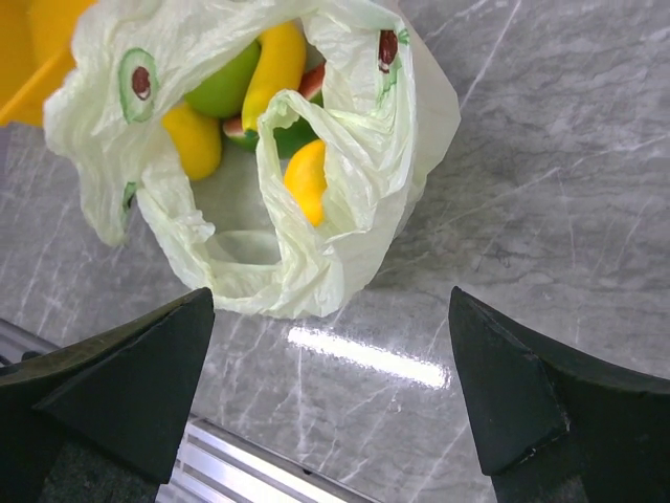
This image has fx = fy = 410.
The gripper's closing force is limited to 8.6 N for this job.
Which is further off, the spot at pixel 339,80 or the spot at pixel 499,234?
The spot at pixel 499,234

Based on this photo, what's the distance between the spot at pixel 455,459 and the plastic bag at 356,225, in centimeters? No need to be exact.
19 cm

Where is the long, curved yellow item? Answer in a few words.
in the pale bag

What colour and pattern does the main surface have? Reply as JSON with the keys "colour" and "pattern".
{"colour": "grey", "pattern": "marble-like veins"}

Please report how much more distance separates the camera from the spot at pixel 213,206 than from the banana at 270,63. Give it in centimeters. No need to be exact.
10 cm

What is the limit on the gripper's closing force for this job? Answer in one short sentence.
The closing force is limited to 8.6 N.

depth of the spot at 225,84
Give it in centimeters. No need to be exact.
35 cm

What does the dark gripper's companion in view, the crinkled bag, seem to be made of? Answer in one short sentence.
It seems to be made of thin plastic film.

